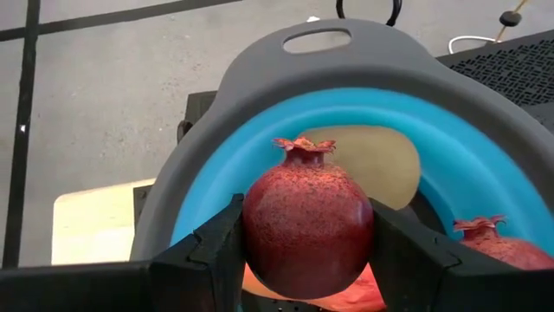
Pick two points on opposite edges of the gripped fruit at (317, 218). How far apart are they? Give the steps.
True span ≈ 4.1 cm
Edge pixels: (242, 218), (372, 218)
Apparent span = 372 − 242 = 130 px
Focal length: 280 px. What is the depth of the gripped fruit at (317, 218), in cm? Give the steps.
Depth = focal length × true span ÷ apparent span = 280 × 4.1 ÷ 130 = 8.8 cm
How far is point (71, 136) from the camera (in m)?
1.270
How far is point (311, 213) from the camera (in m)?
0.086
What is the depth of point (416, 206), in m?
0.185
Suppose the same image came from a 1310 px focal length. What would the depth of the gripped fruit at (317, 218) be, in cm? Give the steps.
Depth = focal length × true span ÷ apparent span = 1310 × 4.1 ÷ 130 = 41.3 cm
